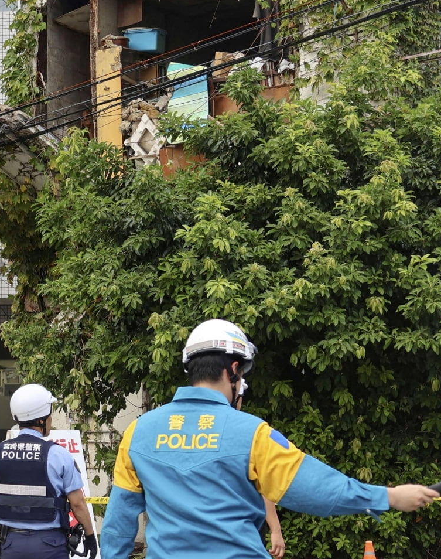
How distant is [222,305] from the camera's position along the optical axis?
33.1 feet

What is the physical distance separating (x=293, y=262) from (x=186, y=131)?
1922 mm

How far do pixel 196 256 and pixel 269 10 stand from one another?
564 centimetres

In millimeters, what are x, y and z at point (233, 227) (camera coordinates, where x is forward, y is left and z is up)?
(10346, -123, 494)

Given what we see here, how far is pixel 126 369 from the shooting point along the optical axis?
11.5 m

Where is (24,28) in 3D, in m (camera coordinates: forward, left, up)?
(16.50, 2.98, 3.82)

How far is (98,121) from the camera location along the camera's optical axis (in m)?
15.8

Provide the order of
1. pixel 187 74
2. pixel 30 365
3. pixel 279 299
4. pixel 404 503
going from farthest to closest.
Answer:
pixel 187 74, pixel 30 365, pixel 279 299, pixel 404 503

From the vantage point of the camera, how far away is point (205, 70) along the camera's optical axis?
43.8 feet

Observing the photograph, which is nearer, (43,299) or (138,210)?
(138,210)

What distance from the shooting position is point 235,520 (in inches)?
157

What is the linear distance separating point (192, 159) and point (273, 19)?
292cm

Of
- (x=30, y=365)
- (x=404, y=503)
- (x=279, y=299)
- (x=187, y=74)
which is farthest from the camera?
(x=187, y=74)

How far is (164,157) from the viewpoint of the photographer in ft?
47.5

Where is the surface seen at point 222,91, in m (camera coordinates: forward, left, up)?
(11.88, -0.03, 2.06)

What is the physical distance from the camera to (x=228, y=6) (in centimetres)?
1705

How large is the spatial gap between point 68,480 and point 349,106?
18.2 ft

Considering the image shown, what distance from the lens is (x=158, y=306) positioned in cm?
1111

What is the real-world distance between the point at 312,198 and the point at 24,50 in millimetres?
7429

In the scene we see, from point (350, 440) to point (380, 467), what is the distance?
0.42m

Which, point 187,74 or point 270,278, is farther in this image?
point 187,74

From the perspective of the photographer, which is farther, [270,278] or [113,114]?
[113,114]

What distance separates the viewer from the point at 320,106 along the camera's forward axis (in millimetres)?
11577
